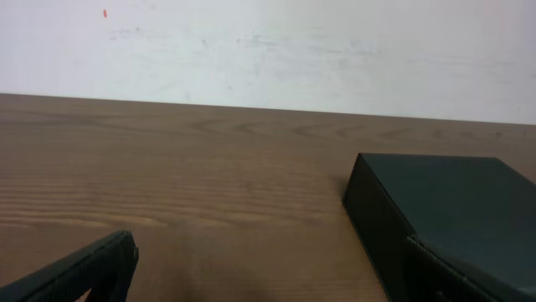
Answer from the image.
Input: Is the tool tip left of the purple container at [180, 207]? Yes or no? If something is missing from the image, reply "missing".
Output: missing
